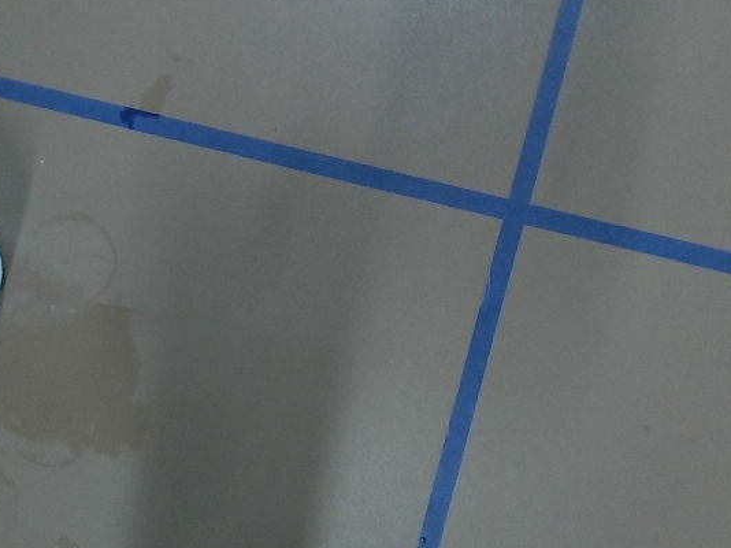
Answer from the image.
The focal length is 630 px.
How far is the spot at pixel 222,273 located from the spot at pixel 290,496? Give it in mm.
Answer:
109 mm
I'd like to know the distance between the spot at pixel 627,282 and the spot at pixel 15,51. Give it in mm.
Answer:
301 mm
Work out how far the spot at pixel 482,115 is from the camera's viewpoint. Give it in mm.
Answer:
285 mm
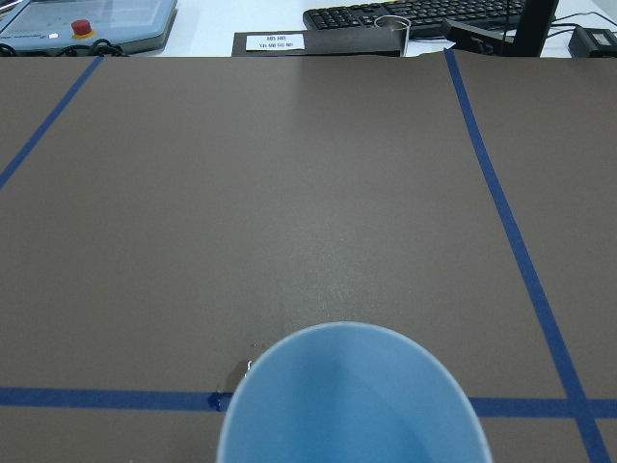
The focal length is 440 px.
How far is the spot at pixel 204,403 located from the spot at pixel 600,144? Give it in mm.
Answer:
353 mm
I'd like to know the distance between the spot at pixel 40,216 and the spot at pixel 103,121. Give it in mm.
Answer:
121 mm
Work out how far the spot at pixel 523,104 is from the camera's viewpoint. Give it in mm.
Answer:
400 mm
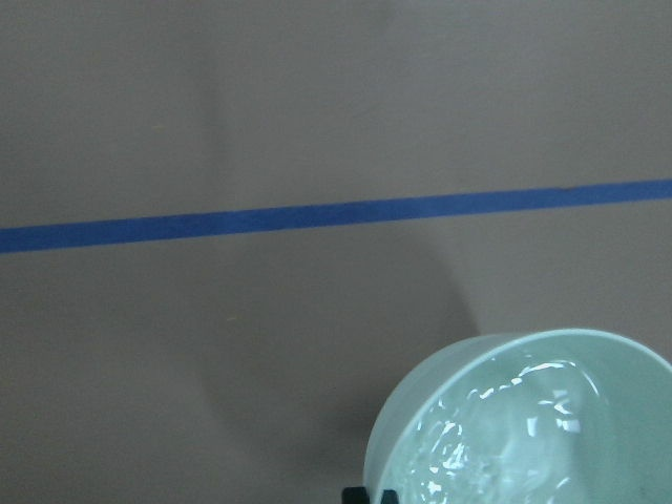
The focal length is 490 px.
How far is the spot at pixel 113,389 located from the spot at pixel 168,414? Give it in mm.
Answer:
26 mm
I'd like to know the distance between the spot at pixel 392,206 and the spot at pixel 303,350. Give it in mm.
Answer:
77 mm
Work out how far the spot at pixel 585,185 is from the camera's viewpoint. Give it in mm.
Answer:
241 mm
